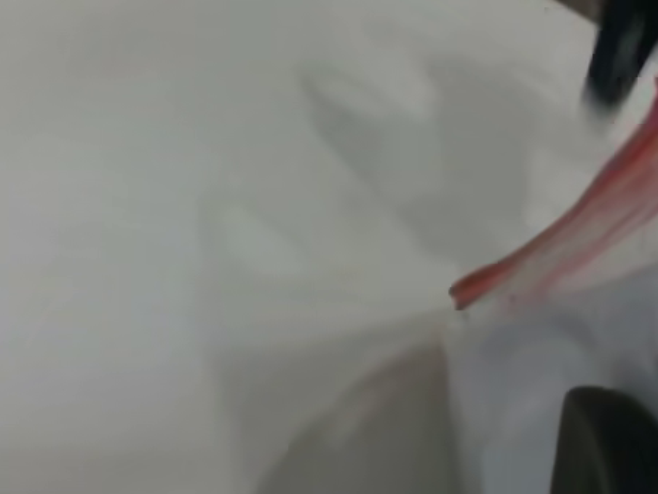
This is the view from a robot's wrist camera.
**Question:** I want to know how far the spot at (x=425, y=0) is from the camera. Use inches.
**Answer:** 21 in.

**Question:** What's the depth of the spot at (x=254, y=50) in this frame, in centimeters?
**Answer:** 44 cm.

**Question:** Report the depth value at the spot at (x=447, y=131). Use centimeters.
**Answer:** 43 cm.

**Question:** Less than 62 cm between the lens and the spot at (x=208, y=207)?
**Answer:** Yes.

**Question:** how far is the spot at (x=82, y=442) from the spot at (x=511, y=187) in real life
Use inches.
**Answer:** 10 in.

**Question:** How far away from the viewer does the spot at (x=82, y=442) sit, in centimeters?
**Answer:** 25 cm.

